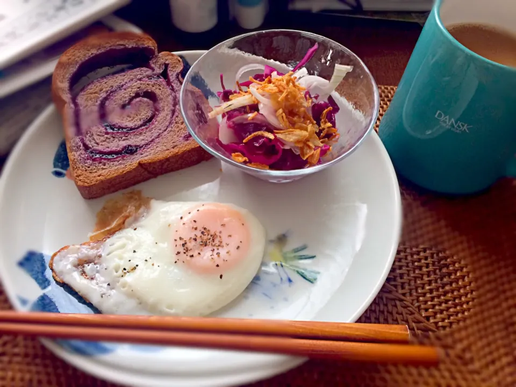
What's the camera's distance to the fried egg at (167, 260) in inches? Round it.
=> ~13 in
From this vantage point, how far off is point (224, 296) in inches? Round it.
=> ~12 in
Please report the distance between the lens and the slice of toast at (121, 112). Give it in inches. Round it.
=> ~15 in
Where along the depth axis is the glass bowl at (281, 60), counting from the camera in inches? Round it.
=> ~15 in
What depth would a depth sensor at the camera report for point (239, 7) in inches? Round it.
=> ~17 in
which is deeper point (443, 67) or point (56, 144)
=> point (56, 144)
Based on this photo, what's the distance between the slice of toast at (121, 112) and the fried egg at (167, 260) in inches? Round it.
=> ~4 in
